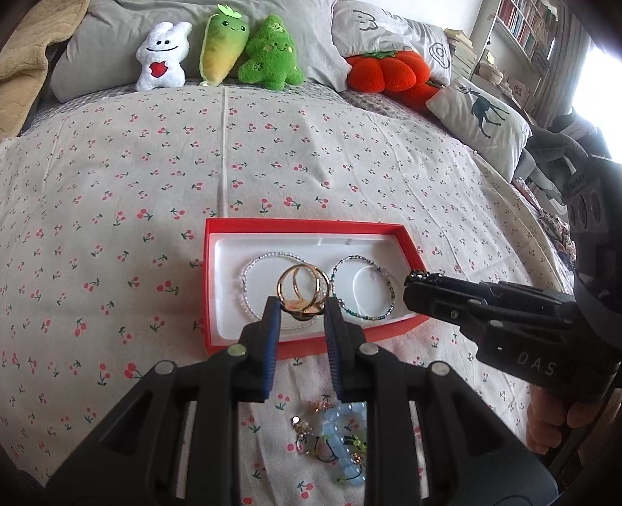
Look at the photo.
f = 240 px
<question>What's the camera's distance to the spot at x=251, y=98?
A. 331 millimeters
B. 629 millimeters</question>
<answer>A</answer>
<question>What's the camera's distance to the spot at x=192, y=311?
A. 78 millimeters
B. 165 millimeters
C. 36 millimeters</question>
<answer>B</answer>
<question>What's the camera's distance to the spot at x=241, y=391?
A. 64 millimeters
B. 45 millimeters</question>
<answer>A</answer>
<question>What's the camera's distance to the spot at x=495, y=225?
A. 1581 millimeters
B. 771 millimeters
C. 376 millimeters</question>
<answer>C</answer>
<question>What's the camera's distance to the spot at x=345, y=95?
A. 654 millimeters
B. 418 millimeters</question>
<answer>A</answer>
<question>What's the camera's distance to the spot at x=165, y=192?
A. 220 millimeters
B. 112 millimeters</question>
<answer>A</answer>
